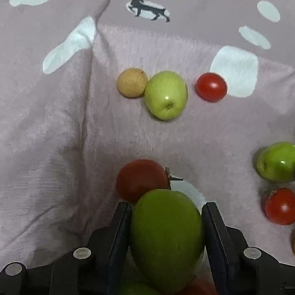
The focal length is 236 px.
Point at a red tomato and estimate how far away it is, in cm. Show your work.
Position in the image: (211, 87)
Endpoints: (196, 80), (226, 95)
Apparent span = √((226 - 196)² + (95 - 80)²) = 34 px
True span ≈ 3.3 cm
Distance = focal length · true span / apparent span = 236 · 3.3 / 34 = 22.9 cm
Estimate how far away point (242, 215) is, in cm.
16.5
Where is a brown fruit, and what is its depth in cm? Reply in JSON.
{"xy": [132, 82], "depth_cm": 18.7}
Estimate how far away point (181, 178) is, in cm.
16.9
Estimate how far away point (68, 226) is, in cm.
10.2
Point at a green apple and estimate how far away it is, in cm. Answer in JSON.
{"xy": [166, 95], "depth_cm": 17.6}
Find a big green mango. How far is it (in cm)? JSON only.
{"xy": [167, 238], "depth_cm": 9.4}
